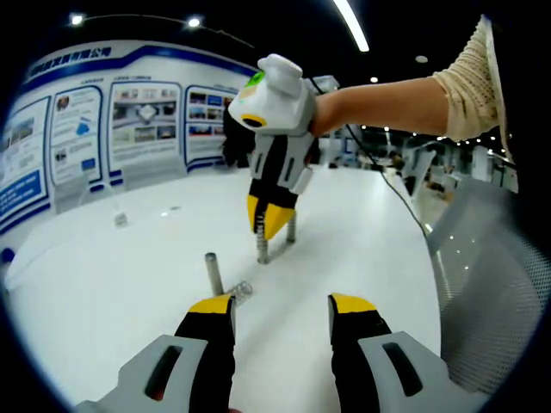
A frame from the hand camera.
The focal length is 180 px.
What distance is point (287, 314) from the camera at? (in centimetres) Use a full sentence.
Point (287, 314) appears at a camera distance of 16 centimetres.
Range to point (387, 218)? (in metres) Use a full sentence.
Along the camera's viewing axis, point (387, 218) is 0.40 metres out.
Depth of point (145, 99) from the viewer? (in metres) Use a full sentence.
The estimated depth of point (145, 99) from the camera is 1.34 metres.
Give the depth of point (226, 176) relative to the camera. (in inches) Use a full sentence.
The range from the camera to point (226, 176) is 39 inches.
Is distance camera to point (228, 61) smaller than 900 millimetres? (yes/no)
No.
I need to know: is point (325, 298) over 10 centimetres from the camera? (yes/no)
Yes.
